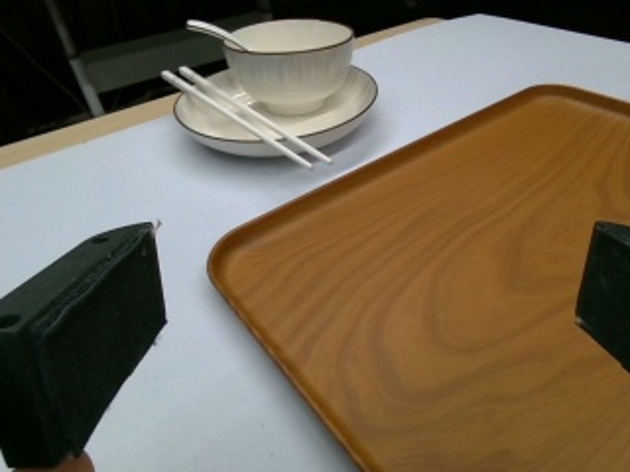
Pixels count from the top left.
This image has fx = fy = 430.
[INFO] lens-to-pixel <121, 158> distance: 0.380 m
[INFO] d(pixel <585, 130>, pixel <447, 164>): 0.137 m
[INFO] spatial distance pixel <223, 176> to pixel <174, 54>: 1.365 m
